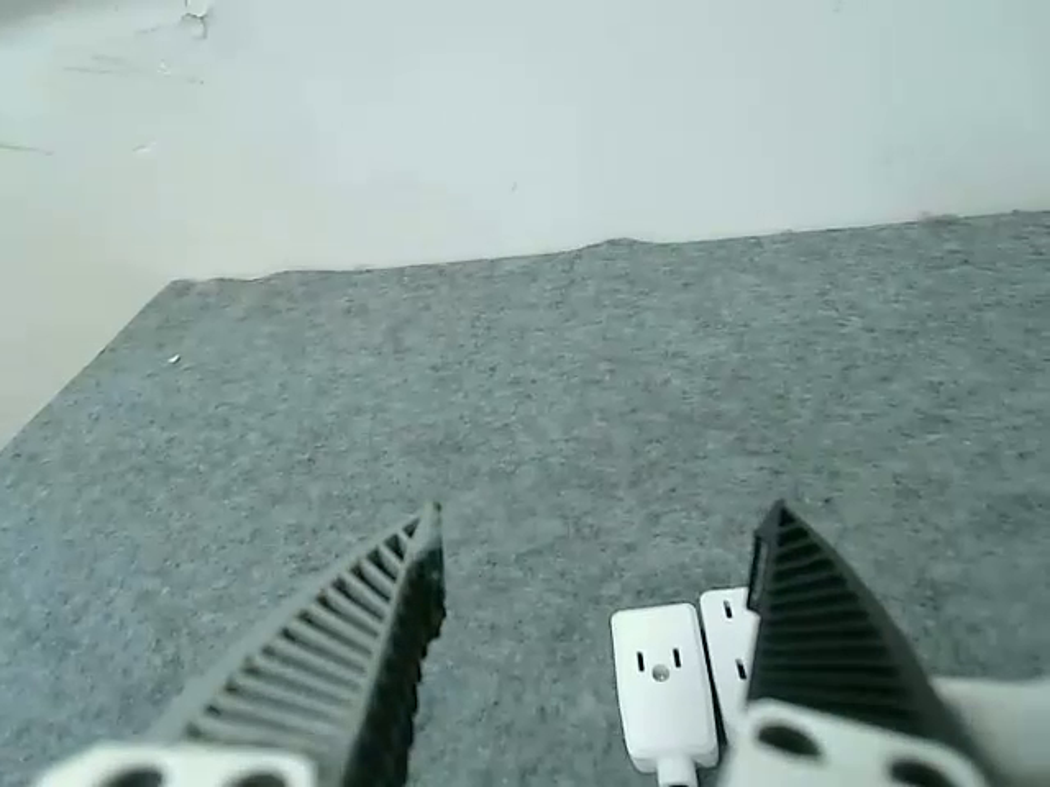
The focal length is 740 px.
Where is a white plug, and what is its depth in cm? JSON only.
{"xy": [658, 646], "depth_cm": 24.5}
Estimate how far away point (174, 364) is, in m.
0.47
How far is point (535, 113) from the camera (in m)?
0.43
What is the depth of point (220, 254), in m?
0.54
